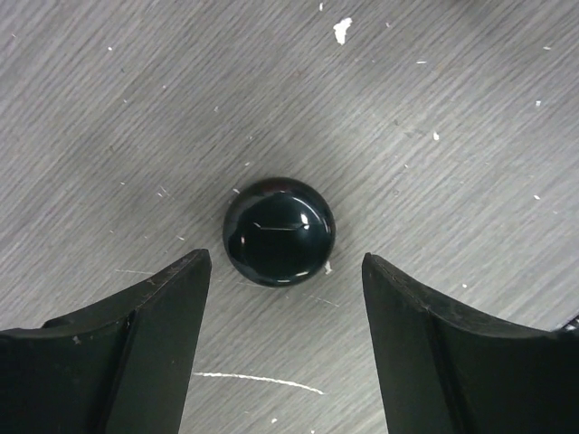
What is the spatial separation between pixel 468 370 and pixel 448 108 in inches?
5.13

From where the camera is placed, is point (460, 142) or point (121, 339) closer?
point (121, 339)

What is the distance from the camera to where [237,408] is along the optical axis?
0.620 ft

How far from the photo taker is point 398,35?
151mm

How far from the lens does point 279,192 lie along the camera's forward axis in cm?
14.9

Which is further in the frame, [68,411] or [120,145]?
[120,145]

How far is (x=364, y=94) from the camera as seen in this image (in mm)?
156

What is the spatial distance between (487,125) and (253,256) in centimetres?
12.2

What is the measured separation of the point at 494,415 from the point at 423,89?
0.14 m

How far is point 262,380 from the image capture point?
0.610 feet

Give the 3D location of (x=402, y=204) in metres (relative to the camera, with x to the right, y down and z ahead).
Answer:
(0.053, -0.006, 0.169)

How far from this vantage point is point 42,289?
167 mm

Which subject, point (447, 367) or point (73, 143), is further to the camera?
point (73, 143)

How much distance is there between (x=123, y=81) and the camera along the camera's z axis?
0.15 m

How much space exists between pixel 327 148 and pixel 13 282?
0.16 meters

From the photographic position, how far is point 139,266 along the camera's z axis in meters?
0.17

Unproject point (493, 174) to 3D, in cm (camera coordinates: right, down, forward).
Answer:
(9.7, -2.1, 16.8)

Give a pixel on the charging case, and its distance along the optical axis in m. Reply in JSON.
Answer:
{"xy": [279, 231], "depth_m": 0.149}
